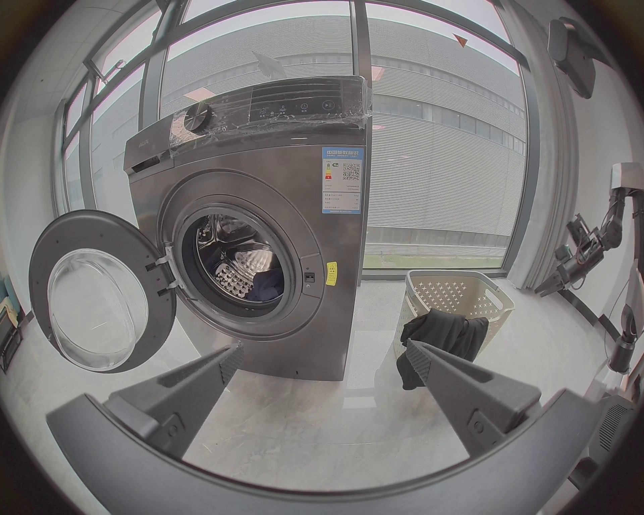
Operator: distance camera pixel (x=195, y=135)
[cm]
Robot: 23.3 centimeters from the camera.
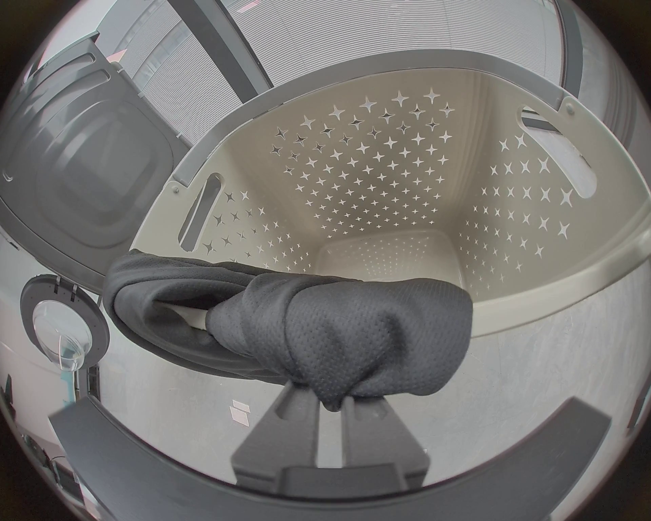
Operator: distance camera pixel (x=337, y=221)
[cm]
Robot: 38.4 centimeters from the camera.
